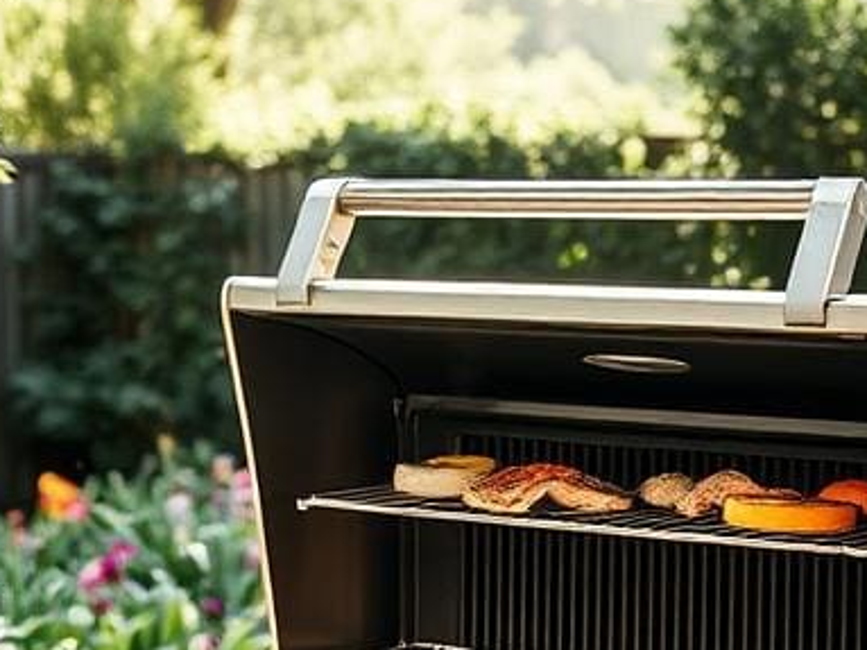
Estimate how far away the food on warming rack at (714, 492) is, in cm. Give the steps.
Opposite edges: (676, 513), (750, 477)
True size ≈ 8.2 cm
Apparent size = √((750 − 676)² + (513 − 477)²) = 82 px
Focal length ≈ 2280 px
Distance = focal length × true size / apparent size = 2280 × 8.2 / 82 = 228.0 cm
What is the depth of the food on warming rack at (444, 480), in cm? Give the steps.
Opposite edges: (393, 471), (493, 471)
True size ≈ 11.0 cm
Apparent size = 493 − 393 = 100 px
Distance = focal length × true size / apparent size = 2280 × 11.0 / 100 = 250.8 cm
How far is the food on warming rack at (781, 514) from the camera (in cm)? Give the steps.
Opposite edges: (721, 511), (858, 521)
True size ≈ 13.2 cm
Apparent size = √((858 − 721)² + (521 − 511)²) = 137 px
Distance = focal length × true size / apparent size = 2280 × 13.2 / 137 = 219.7 cm
